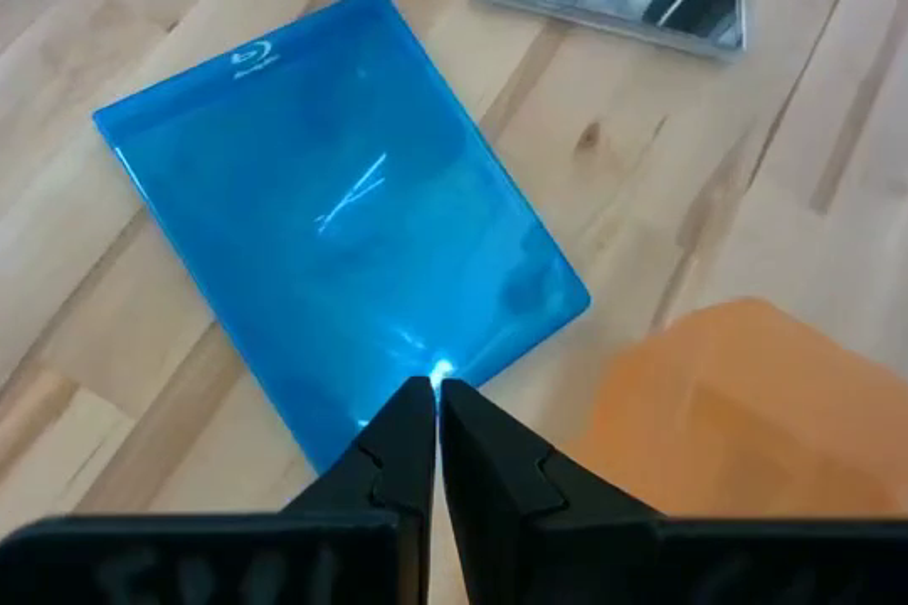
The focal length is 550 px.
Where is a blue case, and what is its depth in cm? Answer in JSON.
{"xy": [382, 274], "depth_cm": 22.1}
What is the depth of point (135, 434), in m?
0.201
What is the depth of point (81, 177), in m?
0.213
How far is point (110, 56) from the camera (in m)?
0.223
